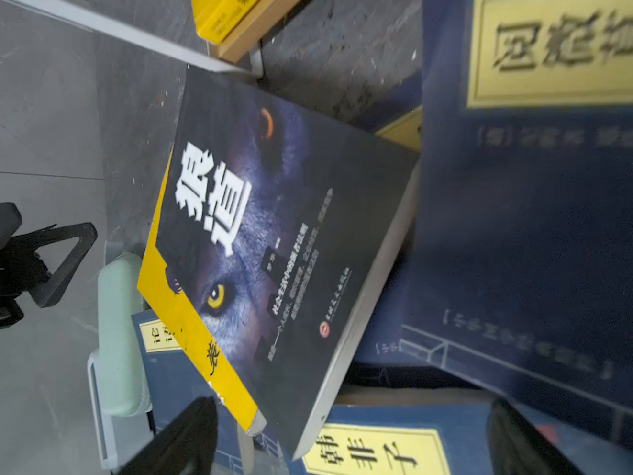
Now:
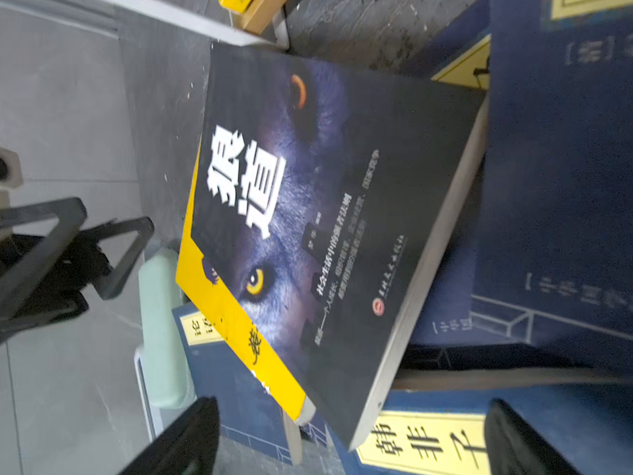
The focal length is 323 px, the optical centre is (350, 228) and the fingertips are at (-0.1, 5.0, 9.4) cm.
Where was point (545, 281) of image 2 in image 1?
[458, 317]
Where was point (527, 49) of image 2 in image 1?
[449, 126]
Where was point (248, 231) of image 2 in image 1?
[212, 247]
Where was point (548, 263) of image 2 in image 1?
[460, 302]
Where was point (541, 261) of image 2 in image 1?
[456, 301]
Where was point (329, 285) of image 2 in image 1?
[284, 306]
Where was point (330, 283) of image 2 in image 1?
[284, 304]
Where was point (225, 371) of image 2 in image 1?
[181, 381]
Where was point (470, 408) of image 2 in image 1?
[399, 422]
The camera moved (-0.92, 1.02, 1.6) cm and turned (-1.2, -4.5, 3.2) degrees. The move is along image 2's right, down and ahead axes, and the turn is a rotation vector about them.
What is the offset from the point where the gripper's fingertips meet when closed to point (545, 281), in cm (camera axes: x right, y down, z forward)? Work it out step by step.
Match in image 1: (458, 317)
Lens distortion: small
Corrected for the turn = (458, 317) rotated by (1.2, 4.5, -3.2) degrees = (491, 305)
Disparity in x = 491 - 545 = -54 px
Pixels from centre = 491 - 350 = 141 px
Depth = (focal length · move right - pixels from centre · move ahead) / disparity = (323 · (-0.92) - 141 · 1.6) / (-54) = (-297.16 - 225.6) / (-54) = -522.76 / (-54) = 9.7 cm
Right of the camera = (x - centre x) · depth / focal length = (545 - 350) · 9.7 / 323 = 5.9 cm
Down from the camera = (y - centre y) · depth / focal length = (281 - 228) · 9.7 / 323 = 1.6 cm
From the fingertips = (right, down, depth) - fingertips = (5.9, 1.6, 9.7) - (-0.1, 5.0, 9.4) = (6.0, -3.4, 0.3) cm
Between the fingers? no
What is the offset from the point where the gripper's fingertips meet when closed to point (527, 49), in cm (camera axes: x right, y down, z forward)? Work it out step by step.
Match in image 1: (449, 126)
Lens distortion: small
Corrected for the turn = (449, 126) rotated by (1.2, 4.5, -3.2) degrees = (472, 109)
Disparity in y = 109 - 49 = 60 px
Pixels from centre = 109 - 228 = -119 px
Depth = (focal length · move down - pixels from centre · move ahead) / disparity = (323 · 1.02 - (-119) · 1.6) / 60 = (329.46 - (-190.4)) / 60 = 519.86 / 60 = 8.7 cm
Right of the camera ≈ 4.8 cm
Down from the camera ≈ -4.5 cm
From the fingertips = (right, down, depth) - fingertips = (4.8, -4.5, 8.7) - (-0.1, 5.0, 9.4) = (4.9, -9.5, -0.7) cm
Between the fingers? no
